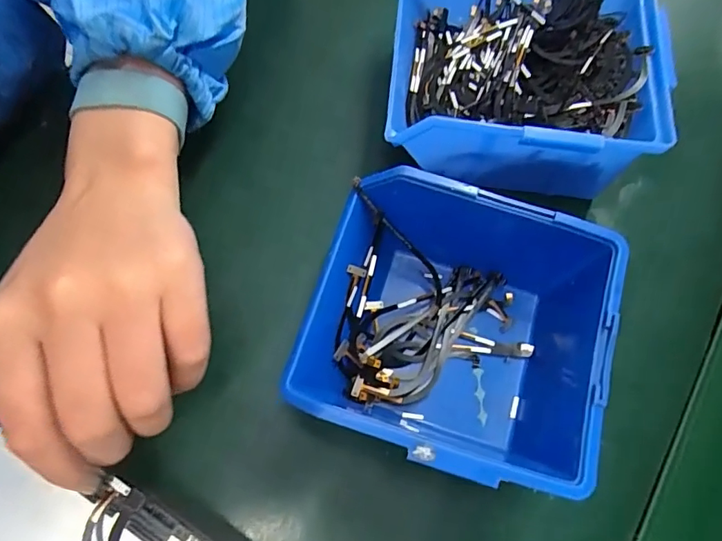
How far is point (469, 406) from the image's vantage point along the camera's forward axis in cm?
25.5

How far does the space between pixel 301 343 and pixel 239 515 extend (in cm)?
8.8

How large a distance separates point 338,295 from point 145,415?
97mm

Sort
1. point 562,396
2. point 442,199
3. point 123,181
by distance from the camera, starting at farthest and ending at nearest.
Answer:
point 562,396, point 442,199, point 123,181

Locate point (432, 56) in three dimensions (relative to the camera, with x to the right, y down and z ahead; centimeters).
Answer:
(4.3, -12.8, 30.4)

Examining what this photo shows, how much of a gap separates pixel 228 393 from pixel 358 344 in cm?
7.0

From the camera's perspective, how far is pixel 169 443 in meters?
0.237

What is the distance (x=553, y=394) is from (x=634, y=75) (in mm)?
171

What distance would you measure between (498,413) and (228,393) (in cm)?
13.6

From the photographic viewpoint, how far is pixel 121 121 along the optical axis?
0.221 meters

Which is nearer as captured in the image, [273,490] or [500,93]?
[273,490]

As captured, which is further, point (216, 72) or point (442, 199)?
point (216, 72)

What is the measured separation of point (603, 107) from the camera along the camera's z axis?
26.3 centimetres

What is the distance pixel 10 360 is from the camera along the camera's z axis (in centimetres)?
16.9

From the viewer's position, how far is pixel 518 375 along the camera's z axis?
262 mm

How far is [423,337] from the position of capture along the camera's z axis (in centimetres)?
26.3

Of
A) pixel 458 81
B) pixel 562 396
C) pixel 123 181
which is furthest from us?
pixel 458 81

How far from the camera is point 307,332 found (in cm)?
22.1

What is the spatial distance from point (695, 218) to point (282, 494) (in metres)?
0.285

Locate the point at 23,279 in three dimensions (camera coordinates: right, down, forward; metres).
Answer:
(-0.113, 0.003, 0.170)

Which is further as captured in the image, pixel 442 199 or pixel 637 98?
pixel 637 98

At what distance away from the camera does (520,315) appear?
27.2cm

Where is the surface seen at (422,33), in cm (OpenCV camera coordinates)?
(3.7, -14.5, 30.9)
